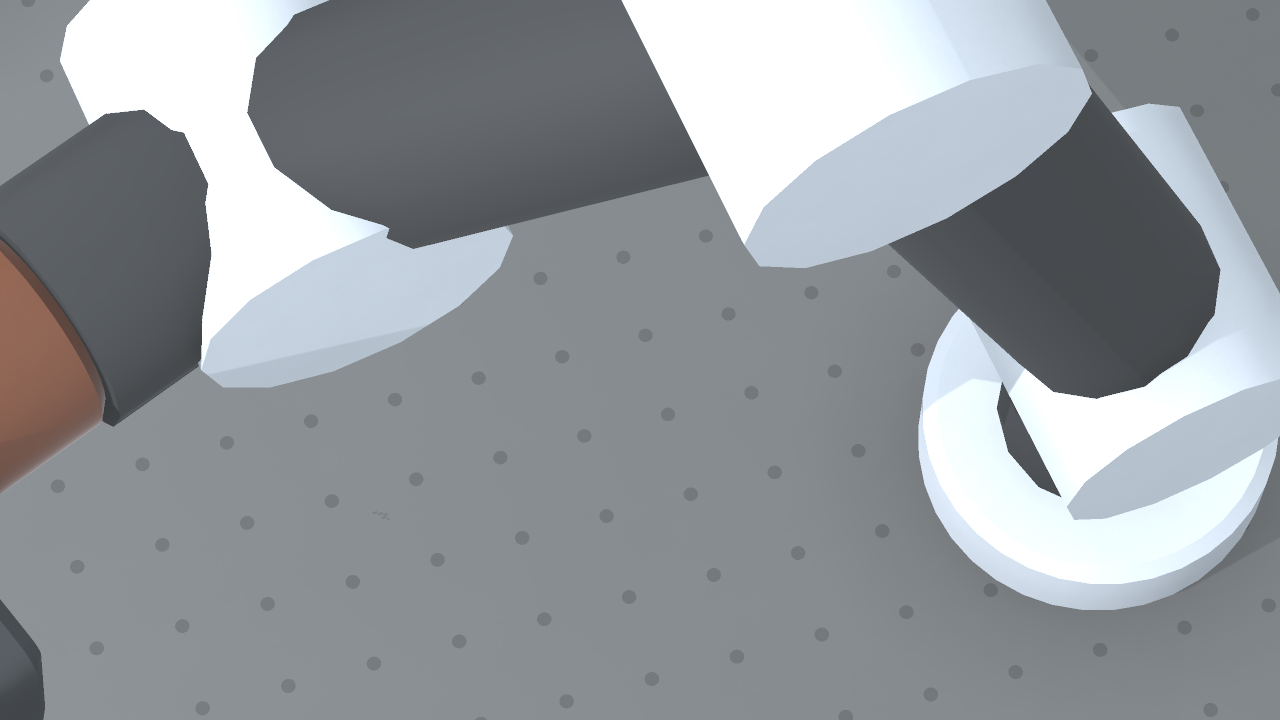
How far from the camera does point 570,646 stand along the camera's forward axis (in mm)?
1384

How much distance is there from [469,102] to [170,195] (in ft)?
0.291

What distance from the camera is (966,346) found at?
1.375m

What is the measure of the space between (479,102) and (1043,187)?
0.439ft

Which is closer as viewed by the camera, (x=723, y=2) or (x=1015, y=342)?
(x=723, y=2)

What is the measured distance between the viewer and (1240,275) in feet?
4.142

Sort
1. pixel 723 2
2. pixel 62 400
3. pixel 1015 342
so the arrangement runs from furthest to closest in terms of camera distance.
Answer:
pixel 1015 342
pixel 62 400
pixel 723 2

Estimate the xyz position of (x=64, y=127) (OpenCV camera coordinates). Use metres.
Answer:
(-0.171, -0.069, 1.436)

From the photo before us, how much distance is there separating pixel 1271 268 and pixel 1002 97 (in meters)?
0.481

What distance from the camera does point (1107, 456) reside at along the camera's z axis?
1252mm

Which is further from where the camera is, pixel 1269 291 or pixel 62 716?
pixel 62 716

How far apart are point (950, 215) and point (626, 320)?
16.37 inches

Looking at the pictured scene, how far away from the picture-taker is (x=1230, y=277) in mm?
1261

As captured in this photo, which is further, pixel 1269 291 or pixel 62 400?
pixel 1269 291

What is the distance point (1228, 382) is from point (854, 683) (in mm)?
184

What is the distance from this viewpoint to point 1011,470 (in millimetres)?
1363

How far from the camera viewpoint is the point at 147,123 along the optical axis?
1.085m

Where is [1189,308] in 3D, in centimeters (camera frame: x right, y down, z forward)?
(14.0, -1.3, 122.7)

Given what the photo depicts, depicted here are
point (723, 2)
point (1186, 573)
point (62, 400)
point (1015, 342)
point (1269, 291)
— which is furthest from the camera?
point (1186, 573)

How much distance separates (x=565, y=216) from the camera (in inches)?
56.14

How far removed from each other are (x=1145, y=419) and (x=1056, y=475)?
37 mm

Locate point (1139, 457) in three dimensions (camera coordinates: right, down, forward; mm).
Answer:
(131, 25, 1260)

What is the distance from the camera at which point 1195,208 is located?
1.267 meters
